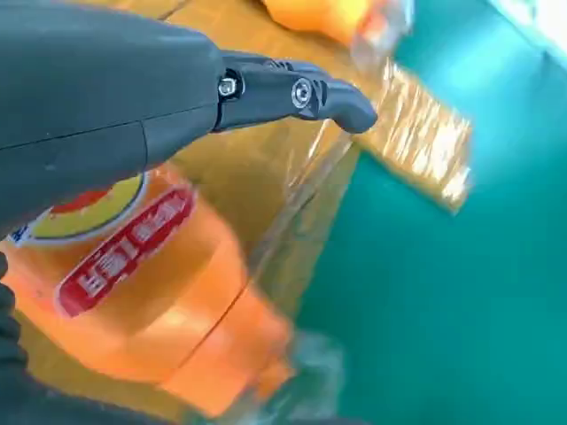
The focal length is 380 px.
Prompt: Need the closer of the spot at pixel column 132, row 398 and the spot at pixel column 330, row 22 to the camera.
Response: The spot at pixel column 132, row 398

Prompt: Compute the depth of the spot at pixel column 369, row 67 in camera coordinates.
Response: About 352 mm

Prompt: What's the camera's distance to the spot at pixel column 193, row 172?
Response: About 229 mm

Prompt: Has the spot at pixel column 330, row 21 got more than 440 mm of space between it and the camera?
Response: No

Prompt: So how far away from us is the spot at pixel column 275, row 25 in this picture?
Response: About 329 mm

